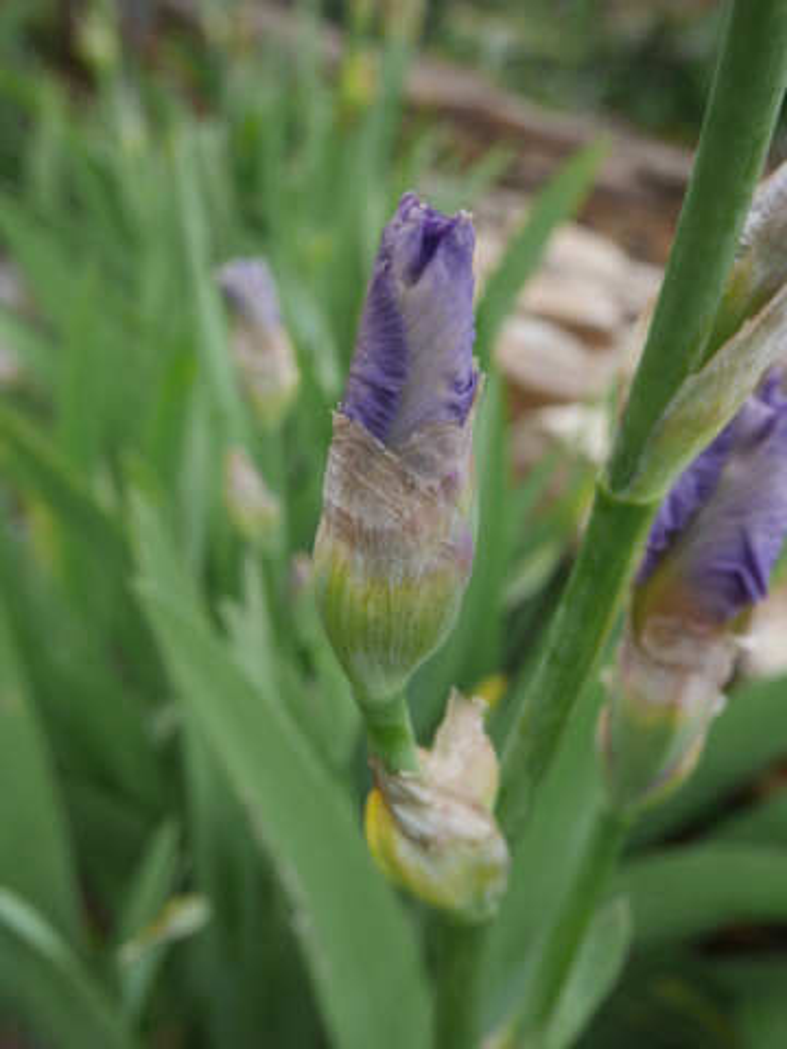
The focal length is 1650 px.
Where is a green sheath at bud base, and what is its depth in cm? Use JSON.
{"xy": [394, 549], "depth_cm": 21.2}
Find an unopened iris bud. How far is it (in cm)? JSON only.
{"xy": [403, 460], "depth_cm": 20.8}
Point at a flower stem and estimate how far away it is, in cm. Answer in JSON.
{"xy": [390, 735], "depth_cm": 23.1}
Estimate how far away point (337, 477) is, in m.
0.210
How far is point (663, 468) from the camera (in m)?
0.216
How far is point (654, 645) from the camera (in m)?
0.274
